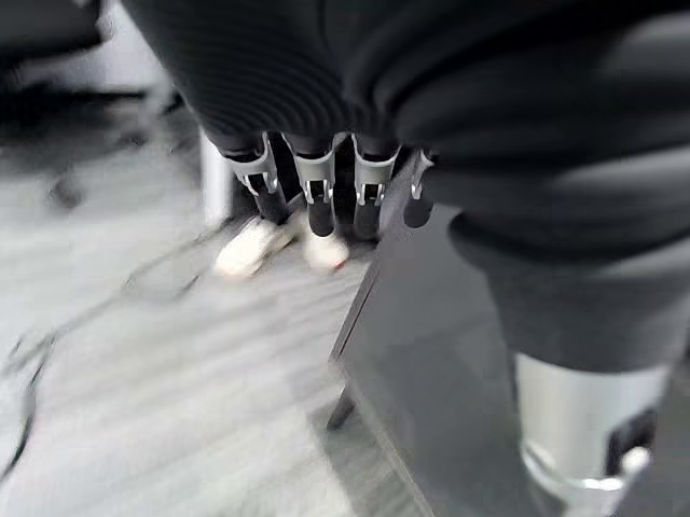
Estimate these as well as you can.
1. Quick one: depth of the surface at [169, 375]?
60.9 cm
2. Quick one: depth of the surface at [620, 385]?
7.1 cm
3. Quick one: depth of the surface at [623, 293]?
6.1 cm
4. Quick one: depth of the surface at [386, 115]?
6.9 cm
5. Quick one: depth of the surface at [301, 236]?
92.5 cm
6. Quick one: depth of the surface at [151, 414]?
56.3 cm
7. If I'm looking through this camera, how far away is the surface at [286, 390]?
65.4 cm
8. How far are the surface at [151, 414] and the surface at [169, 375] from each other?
7.0 cm
